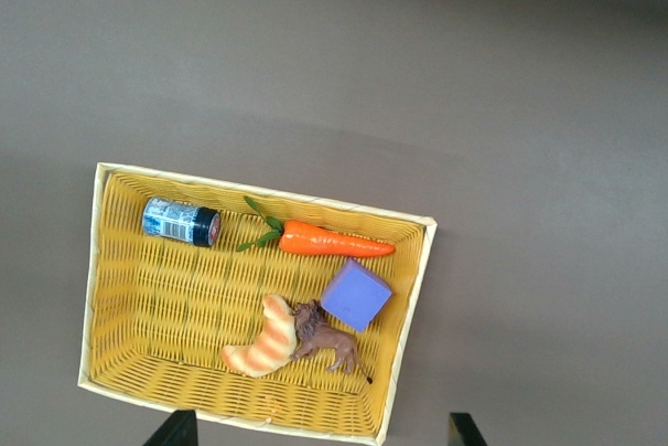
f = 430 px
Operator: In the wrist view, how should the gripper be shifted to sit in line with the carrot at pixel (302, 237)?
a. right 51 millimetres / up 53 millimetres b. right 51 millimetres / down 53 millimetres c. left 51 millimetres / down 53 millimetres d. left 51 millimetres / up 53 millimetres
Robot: d.
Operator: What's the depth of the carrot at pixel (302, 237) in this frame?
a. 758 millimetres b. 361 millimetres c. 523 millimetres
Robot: c.
